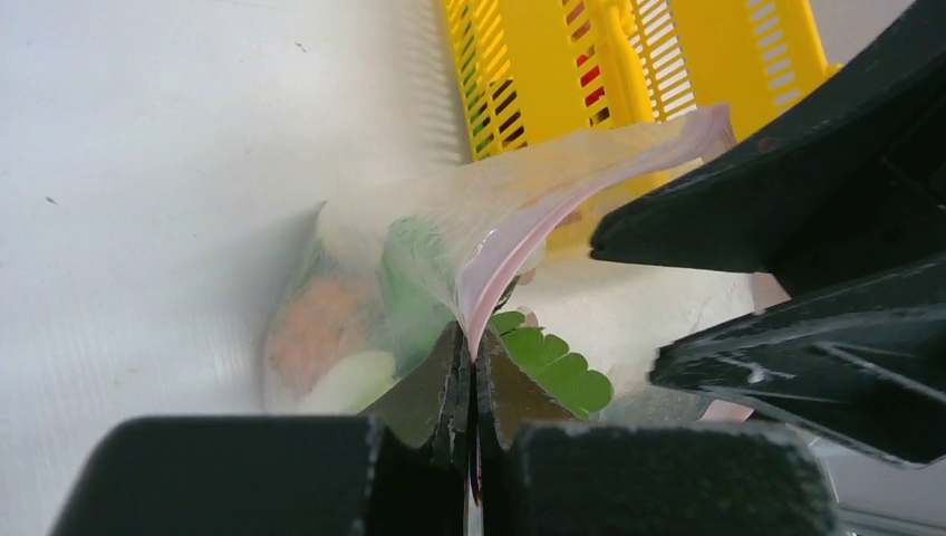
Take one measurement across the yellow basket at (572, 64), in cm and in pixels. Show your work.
Physical size ≈ 35.8 cm
Opposite edges: (458, 80), (822, 52)
Size in pixels = √((822 − 458)² + (80 − 52)²) = 365 px
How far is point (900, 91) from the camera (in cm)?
12.5
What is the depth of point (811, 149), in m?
0.135
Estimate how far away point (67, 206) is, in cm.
34.5
